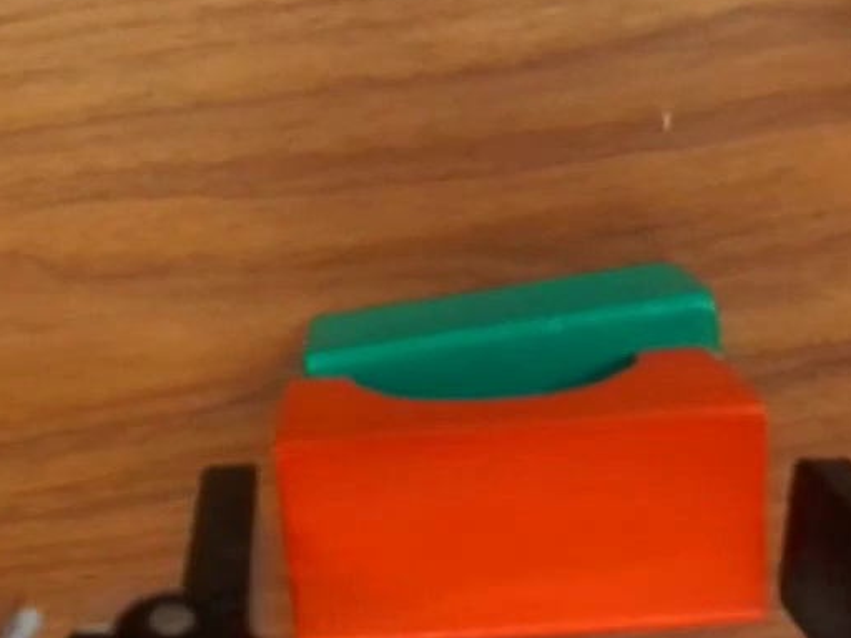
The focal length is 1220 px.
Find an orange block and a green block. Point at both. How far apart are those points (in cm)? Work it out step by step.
Orange block: at (547, 514), depth ≈ 15.7 cm
Green block: at (532, 339), depth ≈ 17.3 cm
Offset in the image plane ≈ 2.3 cm
Depth offset = 17.3 - 15.7 = 1.6 cm
Distance = √(offset in the image plane² + depth offset²) = √(2.3² + 1.6²) = 2.8 cm
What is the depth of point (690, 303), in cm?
17.3
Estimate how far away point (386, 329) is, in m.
0.184
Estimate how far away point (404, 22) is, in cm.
19.5
